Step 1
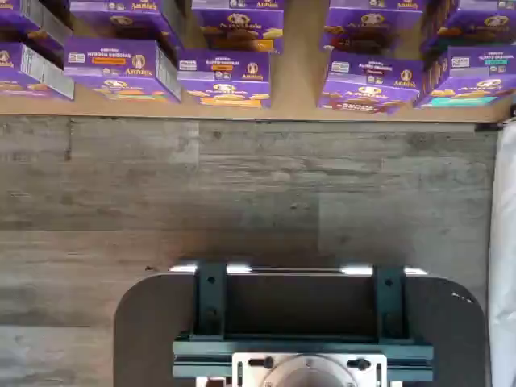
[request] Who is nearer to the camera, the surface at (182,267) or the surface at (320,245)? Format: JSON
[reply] {"result": "surface at (182,267)"}
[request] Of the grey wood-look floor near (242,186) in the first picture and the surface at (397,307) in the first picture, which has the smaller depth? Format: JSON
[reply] {"result": "surface at (397,307) in the first picture"}
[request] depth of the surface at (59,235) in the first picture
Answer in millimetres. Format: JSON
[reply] {"result_mm": 997}
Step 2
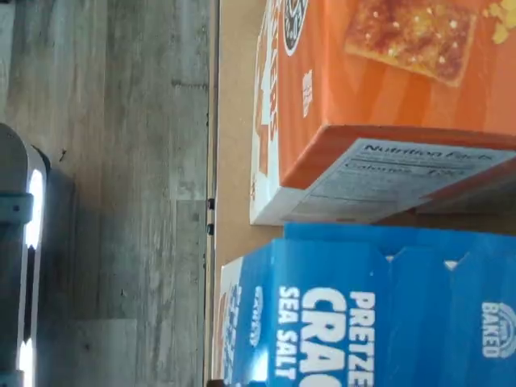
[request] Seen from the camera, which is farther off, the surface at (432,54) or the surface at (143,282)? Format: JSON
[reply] {"result": "surface at (143,282)"}
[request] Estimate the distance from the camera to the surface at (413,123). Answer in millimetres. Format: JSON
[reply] {"result_mm": 126}
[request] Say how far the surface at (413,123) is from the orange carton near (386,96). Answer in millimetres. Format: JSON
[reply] {"result_mm": 10}
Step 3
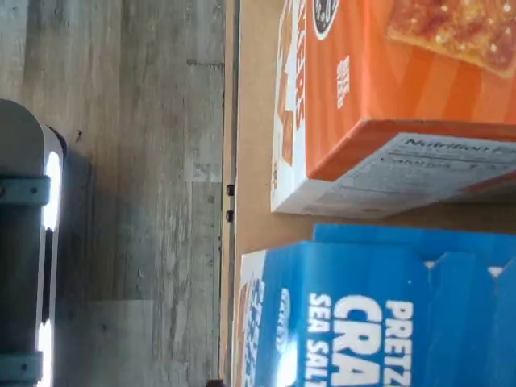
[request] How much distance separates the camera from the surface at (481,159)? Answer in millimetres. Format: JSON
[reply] {"result_mm": 145}
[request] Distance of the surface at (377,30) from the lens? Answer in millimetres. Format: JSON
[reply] {"result_mm": 121}
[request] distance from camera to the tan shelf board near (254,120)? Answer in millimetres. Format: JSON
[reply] {"result_mm": 330}
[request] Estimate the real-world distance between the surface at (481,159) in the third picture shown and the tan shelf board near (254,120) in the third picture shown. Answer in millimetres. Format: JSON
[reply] {"result_mm": 203}
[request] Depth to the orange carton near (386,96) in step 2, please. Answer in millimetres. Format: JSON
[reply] {"result_mm": 127}
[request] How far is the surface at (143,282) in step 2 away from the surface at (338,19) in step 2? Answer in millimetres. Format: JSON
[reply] {"result_mm": 940}
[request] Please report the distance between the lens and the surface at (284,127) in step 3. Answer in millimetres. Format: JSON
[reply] {"result_mm": 258}
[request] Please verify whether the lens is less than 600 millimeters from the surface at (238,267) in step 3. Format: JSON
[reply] {"result": true}
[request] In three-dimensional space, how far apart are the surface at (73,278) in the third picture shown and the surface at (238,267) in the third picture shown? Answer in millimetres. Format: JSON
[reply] {"result_mm": 777}
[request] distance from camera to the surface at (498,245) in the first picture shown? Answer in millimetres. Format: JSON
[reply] {"result_mm": 953}
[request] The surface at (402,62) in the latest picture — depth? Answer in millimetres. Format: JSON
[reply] {"result_mm": 118}
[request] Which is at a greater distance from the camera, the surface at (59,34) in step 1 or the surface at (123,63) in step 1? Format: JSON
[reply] {"result": "surface at (59,34) in step 1"}
